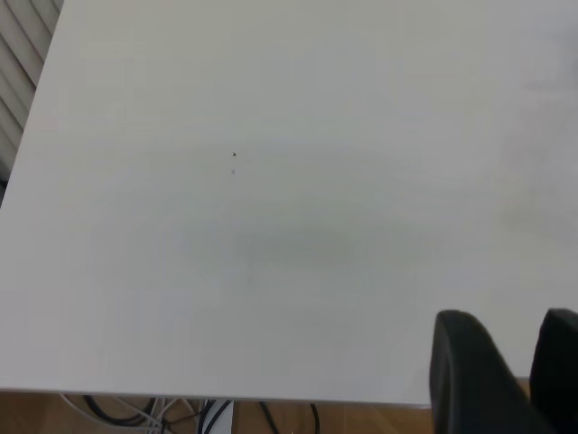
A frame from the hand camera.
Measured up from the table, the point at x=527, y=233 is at 0.0cm.
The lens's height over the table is 46.2cm.
